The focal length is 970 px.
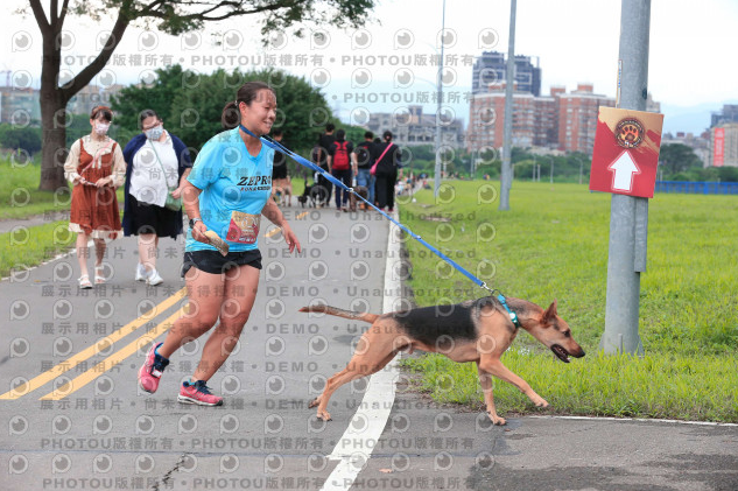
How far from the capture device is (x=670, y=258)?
13208 millimetres

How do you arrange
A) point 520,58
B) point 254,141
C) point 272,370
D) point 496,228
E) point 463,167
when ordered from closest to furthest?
point 254,141 → point 272,370 → point 496,228 → point 520,58 → point 463,167

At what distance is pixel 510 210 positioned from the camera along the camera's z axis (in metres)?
29.1

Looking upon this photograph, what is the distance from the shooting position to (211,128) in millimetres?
47102

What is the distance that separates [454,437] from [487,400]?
48cm

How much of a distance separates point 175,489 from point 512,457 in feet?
5.86

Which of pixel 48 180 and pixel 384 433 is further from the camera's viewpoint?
pixel 48 180

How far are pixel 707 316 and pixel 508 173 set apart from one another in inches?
750

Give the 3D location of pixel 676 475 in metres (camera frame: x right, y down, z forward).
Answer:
(1.53, 1.15, 4.82)

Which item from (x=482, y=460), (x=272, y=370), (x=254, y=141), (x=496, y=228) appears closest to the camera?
(x=482, y=460)

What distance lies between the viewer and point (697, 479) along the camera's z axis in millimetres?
4733

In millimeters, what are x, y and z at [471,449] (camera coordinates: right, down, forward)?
(567, 1128, 5343)

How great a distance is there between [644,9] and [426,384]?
11.3 ft

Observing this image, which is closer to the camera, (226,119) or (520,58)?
(226,119)

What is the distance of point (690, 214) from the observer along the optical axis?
25.6 metres

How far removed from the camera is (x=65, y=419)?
19.4 ft

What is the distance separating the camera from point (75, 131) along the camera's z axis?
1528 inches

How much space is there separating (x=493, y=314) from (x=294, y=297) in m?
5.65

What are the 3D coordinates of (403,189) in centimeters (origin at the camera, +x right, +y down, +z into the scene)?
(185, -295, 5100)

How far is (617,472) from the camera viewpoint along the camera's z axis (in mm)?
4877

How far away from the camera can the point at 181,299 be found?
10.8 m

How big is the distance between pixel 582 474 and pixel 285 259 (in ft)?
33.2

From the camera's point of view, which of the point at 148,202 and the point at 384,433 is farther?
the point at 148,202
